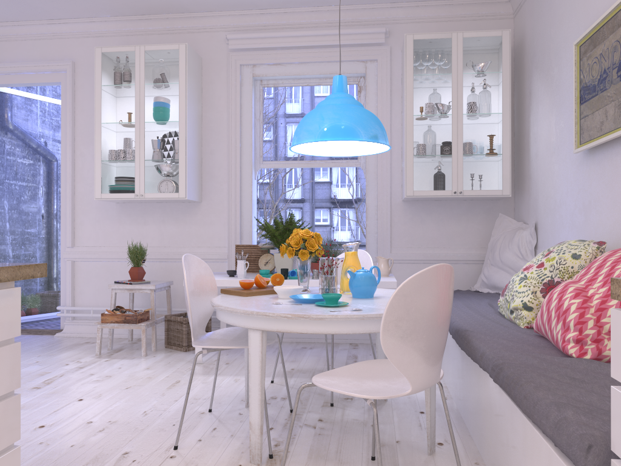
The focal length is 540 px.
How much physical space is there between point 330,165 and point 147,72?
5.76ft

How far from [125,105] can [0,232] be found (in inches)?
82.9

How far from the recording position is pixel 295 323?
6.88ft

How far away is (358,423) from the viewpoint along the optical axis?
2.67 metres

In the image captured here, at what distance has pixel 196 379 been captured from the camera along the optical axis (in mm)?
3481

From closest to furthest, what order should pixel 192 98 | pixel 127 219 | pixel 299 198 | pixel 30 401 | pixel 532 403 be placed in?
pixel 532 403 → pixel 30 401 → pixel 192 98 → pixel 127 219 → pixel 299 198

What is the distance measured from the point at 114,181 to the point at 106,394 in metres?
2.03

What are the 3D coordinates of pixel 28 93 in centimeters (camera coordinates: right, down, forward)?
(-300, -149, 572)

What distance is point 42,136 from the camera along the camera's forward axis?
19.1 feet

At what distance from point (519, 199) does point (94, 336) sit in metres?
3.92

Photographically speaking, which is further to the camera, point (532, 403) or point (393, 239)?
point (393, 239)

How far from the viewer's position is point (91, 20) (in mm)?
4951

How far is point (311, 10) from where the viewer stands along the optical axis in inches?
186

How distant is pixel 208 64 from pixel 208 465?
12.2 feet

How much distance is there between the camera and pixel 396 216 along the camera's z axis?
4685 mm

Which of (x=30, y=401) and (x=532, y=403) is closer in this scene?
(x=532, y=403)

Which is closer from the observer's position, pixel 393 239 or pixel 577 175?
pixel 577 175

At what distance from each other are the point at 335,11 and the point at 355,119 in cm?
238

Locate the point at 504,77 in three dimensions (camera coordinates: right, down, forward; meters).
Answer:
(1.52, -1.22, 4.20)

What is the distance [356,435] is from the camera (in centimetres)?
250

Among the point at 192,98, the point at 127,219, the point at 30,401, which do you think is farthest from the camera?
the point at 127,219

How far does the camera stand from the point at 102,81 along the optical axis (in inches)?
180

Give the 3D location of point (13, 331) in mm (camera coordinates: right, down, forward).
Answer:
(-874, 290, 1584)
